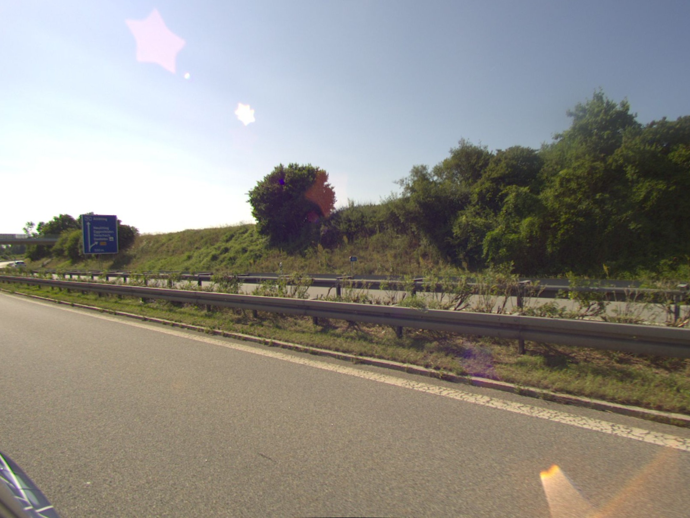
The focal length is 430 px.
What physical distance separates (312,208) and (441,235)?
15.5 m

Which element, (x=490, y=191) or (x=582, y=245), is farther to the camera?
(x=490, y=191)

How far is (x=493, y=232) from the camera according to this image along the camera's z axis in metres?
22.7

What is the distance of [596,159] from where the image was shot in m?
21.7

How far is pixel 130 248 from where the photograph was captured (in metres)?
68.7

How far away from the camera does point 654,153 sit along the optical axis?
64.6 ft

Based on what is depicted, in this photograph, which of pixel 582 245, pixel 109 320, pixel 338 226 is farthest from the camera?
pixel 338 226

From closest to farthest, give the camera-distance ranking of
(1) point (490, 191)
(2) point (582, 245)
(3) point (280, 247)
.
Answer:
(2) point (582, 245)
(1) point (490, 191)
(3) point (280, 247)

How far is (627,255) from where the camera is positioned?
63.7 ft

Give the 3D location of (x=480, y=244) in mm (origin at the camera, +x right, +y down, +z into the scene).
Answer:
(7383, -763, 23351)

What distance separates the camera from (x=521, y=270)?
2141 cm

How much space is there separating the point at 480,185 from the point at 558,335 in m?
20.9

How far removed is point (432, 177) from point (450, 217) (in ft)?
20.1

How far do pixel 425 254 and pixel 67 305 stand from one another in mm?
19100

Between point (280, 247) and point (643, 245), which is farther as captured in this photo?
point (280, 247)

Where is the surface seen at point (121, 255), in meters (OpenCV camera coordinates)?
(-35.19, -0.51, 68.15)

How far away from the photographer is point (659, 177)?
19.7m

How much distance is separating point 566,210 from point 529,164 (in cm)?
382

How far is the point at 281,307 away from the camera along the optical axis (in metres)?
8.53

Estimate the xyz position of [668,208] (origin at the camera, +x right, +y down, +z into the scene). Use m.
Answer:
(14.83, -2.24, 19.54)

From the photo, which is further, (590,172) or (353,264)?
(353,264)

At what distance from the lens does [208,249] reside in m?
47.7

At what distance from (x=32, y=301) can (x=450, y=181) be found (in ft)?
78.6
